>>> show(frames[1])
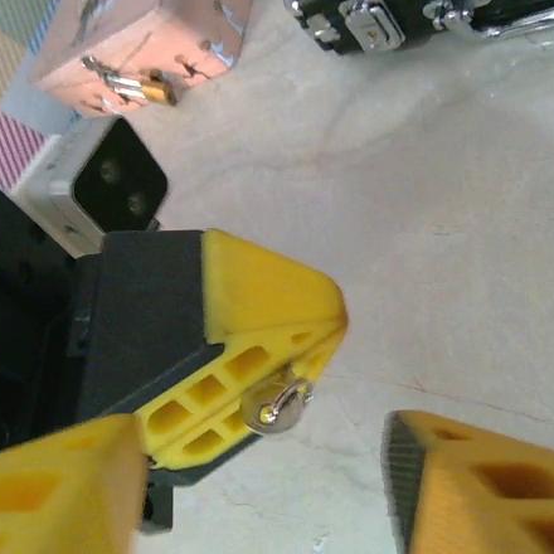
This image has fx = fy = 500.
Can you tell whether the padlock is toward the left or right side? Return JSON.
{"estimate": "left"}
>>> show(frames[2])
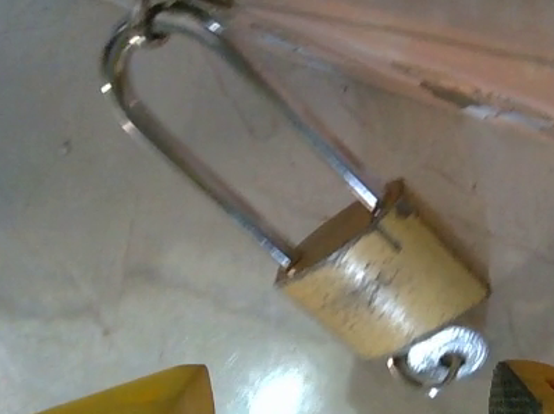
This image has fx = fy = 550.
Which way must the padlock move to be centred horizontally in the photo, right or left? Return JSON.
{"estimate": "left"}
